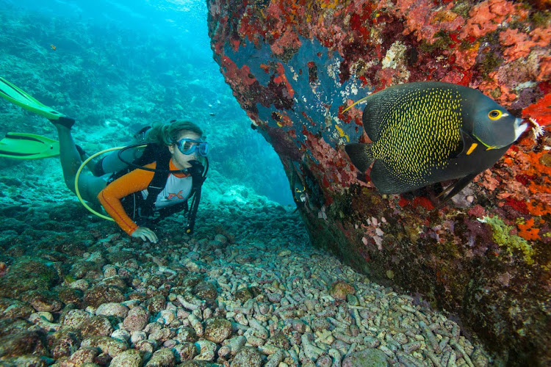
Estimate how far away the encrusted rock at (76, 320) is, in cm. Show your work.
Edge pixels: (63, 316), (92, 315)
Actual size ≈ 7.3 cm
Apparent size = sqrt((92 - 63)^2 + (316 - 315)^2) = 29 px
Focal length ≈ 260 px
Distance = focal length * actual size / apparent size = 260 * 7.3 / 29 = 65.4 cm
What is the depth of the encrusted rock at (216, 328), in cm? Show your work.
Edge pixels: (204, 330), (232, 330)
Actual size ≈ 7.3 cm
Apparent size = 232 - 204 = 28 px
Distance = focal length * actual size / apparent size = 260 * 7.3 / 28 = 67.8 cm
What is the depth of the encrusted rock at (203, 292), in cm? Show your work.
Edge pixels: (193, 290), (217, 290)
Actual size ≈ 7.6 cm
Apparent size = 217 - 193 = 24 px
Distance = focal length * actual size / apparent size = 260 * 7.6 / 24 = 82.3 cm
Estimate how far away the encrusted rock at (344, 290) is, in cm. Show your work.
Edge pixels: (329, 290), (355, 290)
Actual size ≈ 9.0 cm
Apparent size = 355 - 329 = 26 px
Distance = focal length * actual size / apparent size = 260 * 9.0 / 26 = 90.0 cm
